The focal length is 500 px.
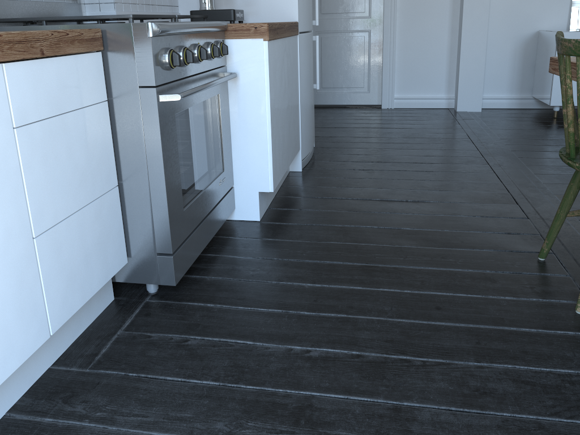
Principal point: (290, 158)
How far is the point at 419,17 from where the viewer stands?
479 centimetres

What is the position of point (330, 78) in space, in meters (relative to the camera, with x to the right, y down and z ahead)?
(0.42, -0.82, 5.14)

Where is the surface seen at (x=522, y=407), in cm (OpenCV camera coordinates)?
(54, 58, 116)

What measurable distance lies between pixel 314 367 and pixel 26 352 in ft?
2.30

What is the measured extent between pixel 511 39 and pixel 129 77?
13.8ft

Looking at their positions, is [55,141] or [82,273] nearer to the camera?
[55,141]

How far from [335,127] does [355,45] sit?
3.97ft

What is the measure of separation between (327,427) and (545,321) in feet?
2.55

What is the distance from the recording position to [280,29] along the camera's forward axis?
2.29 m

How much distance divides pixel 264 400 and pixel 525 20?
450 cm

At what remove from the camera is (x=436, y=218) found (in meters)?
2.27

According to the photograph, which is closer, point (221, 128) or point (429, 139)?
point (221, 128)

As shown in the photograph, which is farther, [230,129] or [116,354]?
[230,129]

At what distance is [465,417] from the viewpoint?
3.74ft

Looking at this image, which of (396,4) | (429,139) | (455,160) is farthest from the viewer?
(396,4)

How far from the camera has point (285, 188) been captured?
2.73 m

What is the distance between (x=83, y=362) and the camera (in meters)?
1.36

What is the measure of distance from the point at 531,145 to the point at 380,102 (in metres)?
1.87

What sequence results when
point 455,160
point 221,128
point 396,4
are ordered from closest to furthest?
1. point 221,128
2. point 455,160
3. point 396,4

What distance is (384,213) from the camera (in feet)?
7.69

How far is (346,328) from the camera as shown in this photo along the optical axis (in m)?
1.48

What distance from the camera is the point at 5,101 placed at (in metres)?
1.08

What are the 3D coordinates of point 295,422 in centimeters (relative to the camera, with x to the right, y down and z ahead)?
(1, 60, 114)
